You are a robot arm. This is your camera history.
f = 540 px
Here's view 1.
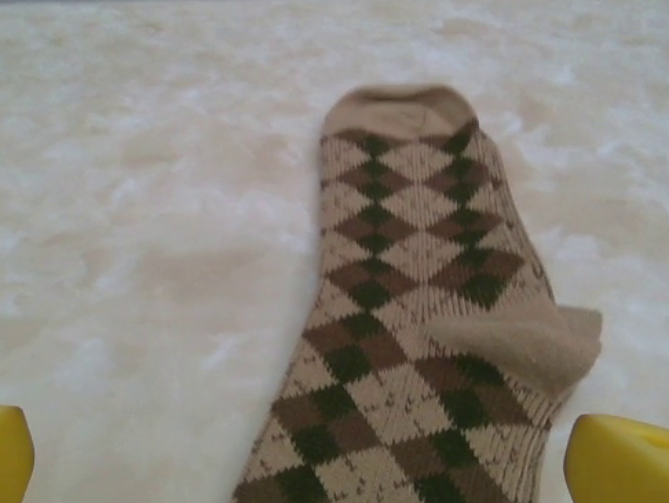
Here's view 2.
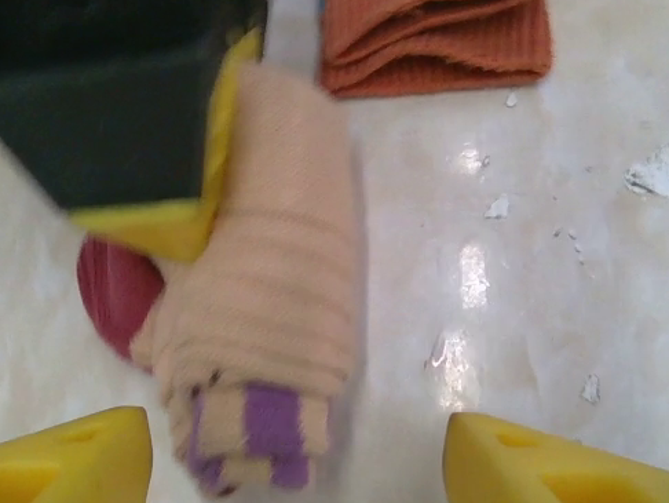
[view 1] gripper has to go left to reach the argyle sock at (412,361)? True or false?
false

